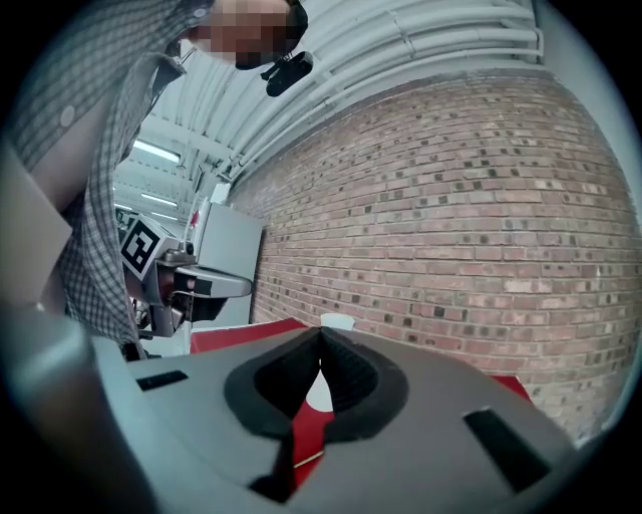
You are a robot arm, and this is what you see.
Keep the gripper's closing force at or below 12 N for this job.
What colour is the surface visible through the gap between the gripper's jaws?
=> Red
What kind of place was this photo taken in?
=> It is an indoor space with a brick wall and exposed white pipes along the ceiling.
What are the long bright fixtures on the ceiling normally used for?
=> Lighting the room
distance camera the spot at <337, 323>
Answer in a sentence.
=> The spot at <337, 323> appears at a camera distance of 32.1 centimetres.
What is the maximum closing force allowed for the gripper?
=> 12 N
